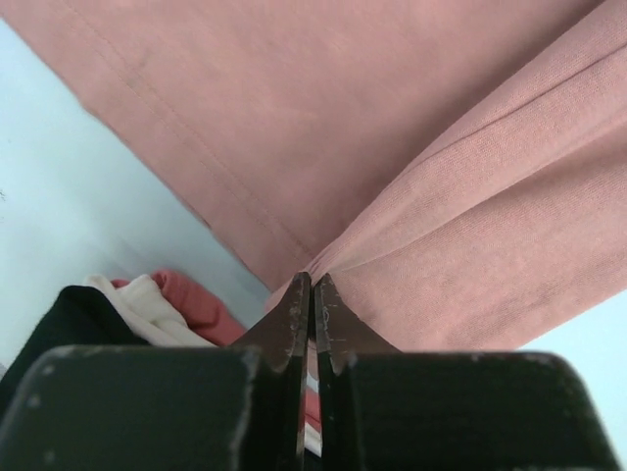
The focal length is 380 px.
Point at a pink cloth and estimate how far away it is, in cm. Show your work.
Location: (206, 313)
Endpoints: (183, 316), (210, 293)
Apparent span = sqrt((210 - 183)^2 + (316 - 293)^2) = 35 px
Physical span: about 1.6 cm
Depth = focal length * physical span / apparent span = 380 * 1.6 / 35 = 17.4 cm
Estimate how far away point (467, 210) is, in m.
0.15
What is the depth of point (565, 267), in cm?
15.0
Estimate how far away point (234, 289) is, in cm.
19.1
